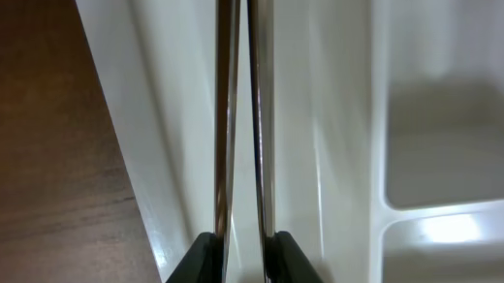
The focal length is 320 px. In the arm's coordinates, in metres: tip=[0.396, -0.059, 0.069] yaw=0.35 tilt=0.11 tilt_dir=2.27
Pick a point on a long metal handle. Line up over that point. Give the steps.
Long metal handle: at (229, 1)
Going straight down, the gripper lands at: (251, 153)
Gap right in the image ≈ -0.012 m
Gap up in the image ≈ 0.073 m
Image right, in the arm's axes = (cos(yaw), sin(yaw)) = (cos(0.35), sin(0.35)) = (0.939, 0.343)
Image up, in the arm's axes = (-sin(yaw), cos(yaw)) = (-0.343, 0.939)
Move = gap right × image right + gap up × image up = -0.012 × (0.939, 0.343) + 0.073 × (-0.343, 0.939) = (-0.036, 0.064) m
Goal = tip + move = (0.396, -0.059) + (-0.036, 0.064) = (0.360, 0.005) m
Distance to move = √((-0.036)² + 0.064²) = 0.073 m
Lined up before moving (within 0.02 m)? 0.073 ≥ 0.02, so no
